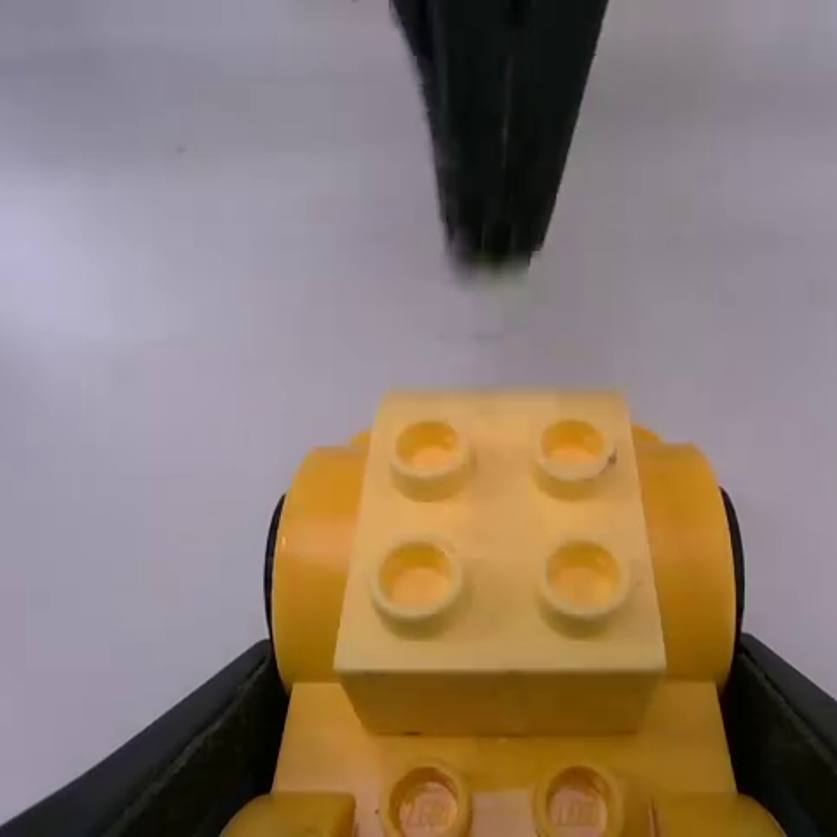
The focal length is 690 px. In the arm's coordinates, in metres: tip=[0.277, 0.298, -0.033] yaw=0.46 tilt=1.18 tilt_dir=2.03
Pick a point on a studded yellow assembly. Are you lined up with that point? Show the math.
Studded yellow assembly: at (501, 543)
Going straight down, the gripper lands at: (507, 677)
Error right in the image ~ 0.000 m
Error up in the image ~ 0.001 m
Image right, in the arm's axes = (cos(yaw), sin(yaw)) = (cos(0.46), sin(0.46)) = (0.896, 0.444)
Image up, in the arm's axes = (-sin(yaw), cos(yaw)) = (-0.444, 0.896)
Move = error right * image right + error up * image up = 0.000 * (0.896, 0.444) + 0.001 * (-0.444, 0.896) = (0.000, 0.001) m
New position = tip + move = (0.277, 0.298) + (0.000, 0.001) = (0.277, 0.299) m
Distance to move = sqrt(0.000**2 + 0.001**2) = 0.001 m
Lined up (within 0.02 m)? 0.001 < 0.02, so yes
